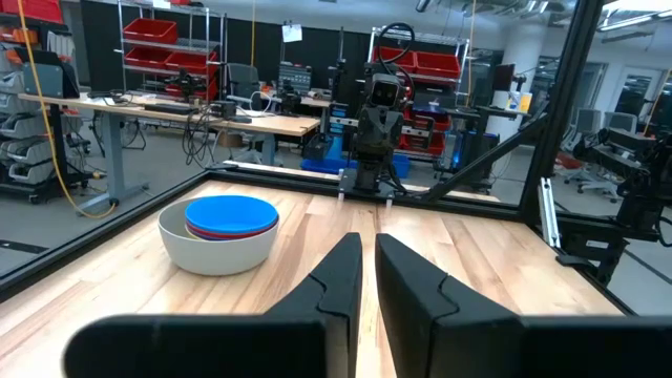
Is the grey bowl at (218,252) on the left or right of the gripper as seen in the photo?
My answer: left.
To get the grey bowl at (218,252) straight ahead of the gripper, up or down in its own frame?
In gripper coordinates, pointing straight at the grey bowl at (218,252) requires the gripper to move down.
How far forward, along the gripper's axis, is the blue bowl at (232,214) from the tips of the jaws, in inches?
14.1 inches.
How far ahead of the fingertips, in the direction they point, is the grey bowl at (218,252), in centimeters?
Around 25.8 centimeters forward.
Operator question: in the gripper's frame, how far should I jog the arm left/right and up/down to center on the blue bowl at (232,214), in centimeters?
It's 16.6 centimeters left and 14.5 centimeters down in the gripper's frame.
